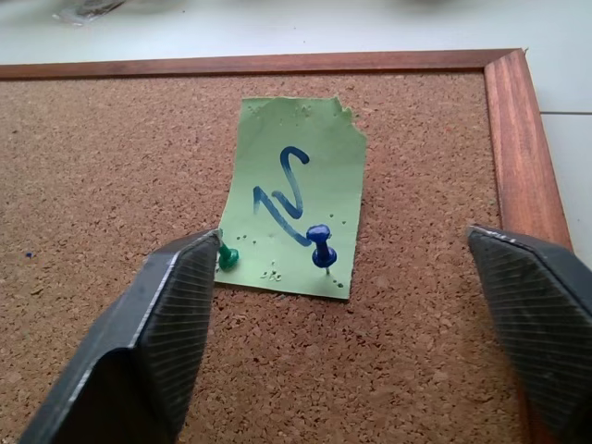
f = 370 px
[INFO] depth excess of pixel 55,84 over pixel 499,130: 10.1 centimeters
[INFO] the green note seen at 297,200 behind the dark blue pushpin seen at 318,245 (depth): 2.9 centimeters
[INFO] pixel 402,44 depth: 21.9 centimeters
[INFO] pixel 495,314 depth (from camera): 8.2 centimeters
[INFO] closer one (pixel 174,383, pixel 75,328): pixel 174,383
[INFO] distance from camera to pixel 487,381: 8.8 centimeters
